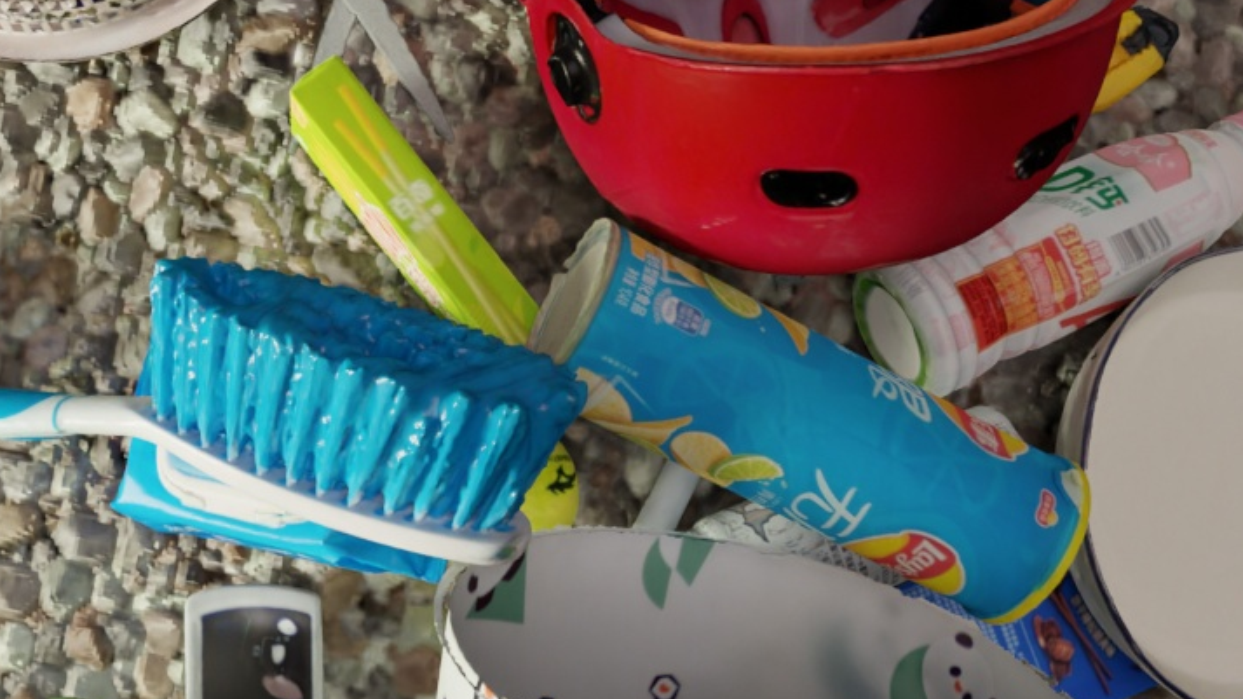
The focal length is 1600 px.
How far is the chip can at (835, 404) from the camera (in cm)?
59.9
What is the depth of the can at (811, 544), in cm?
68.1
